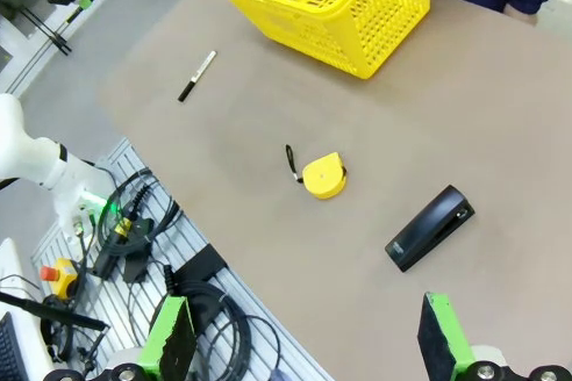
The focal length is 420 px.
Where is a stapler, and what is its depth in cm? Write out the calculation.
Position in the image: (448, 209)
Opposite edges: (392, 259), (464, 197)
Apparent size = √((464 - 392)² + (259 - 197)²) = 95 px
True size ≈ 11.2 cm
Depth = focal length · true size / apparent size = 420 · 11.2 / 95 = 49.5 cm
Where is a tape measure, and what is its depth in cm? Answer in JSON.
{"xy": [324, 174], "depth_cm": 59.3}
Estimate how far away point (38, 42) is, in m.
3.50
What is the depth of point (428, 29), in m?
0.67
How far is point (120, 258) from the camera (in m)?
0.93
